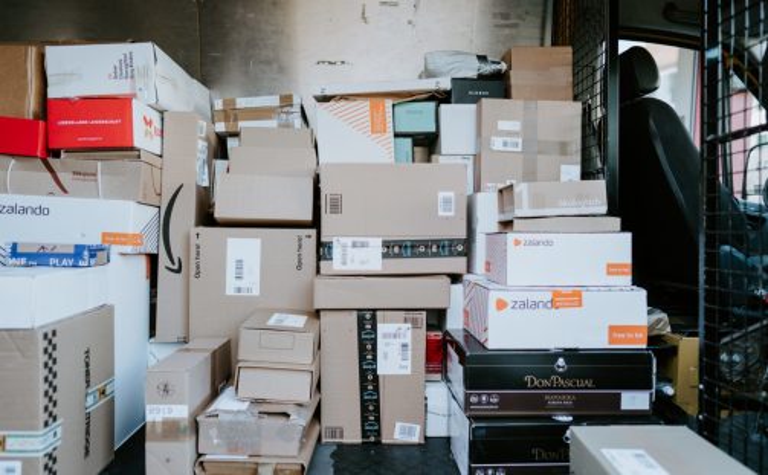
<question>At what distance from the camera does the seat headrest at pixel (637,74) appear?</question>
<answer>171.9 centimeters</answer>
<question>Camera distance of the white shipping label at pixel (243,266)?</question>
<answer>155.4 centimeters</answer>
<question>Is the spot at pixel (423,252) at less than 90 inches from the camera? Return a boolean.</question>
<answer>true</answer>
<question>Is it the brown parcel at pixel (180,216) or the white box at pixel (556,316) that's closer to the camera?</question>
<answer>the white box</answer>
